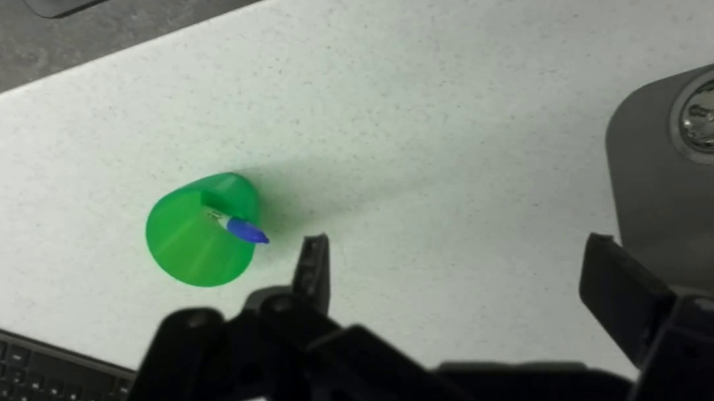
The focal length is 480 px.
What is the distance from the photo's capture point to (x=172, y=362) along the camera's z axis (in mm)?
96

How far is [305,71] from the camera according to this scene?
1.251 ft

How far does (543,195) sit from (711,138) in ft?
0.458

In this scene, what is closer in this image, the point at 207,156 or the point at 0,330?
the point at 207,156

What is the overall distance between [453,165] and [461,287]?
11.8cm

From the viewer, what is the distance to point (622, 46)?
1.205 feet

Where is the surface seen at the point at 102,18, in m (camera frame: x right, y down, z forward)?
(-0.656, -0.471, 1.245)

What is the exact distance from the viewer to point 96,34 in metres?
1.257

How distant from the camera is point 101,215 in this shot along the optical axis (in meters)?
0.430

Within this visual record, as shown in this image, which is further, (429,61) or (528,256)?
(528,256)

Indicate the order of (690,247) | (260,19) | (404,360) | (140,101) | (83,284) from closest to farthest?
(404,360) < (260,19) < (140,101) < (690,247) < (83,284)

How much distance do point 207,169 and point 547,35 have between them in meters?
0.295

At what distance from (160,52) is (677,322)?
38.2cm

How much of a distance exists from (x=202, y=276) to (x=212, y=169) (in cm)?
9.9

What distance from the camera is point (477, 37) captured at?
368 mm

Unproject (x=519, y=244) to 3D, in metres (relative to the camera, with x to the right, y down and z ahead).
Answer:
(0.144, 0.039, 0.426)

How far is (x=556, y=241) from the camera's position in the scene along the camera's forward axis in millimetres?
423

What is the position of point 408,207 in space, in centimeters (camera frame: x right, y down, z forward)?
(4.5, 0.6, 41.9)

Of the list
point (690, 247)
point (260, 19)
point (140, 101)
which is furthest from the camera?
point (690, 247)

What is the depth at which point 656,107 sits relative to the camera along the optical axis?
15.06 inches

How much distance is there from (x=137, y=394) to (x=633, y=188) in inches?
16.61

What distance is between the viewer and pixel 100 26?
4.105ft
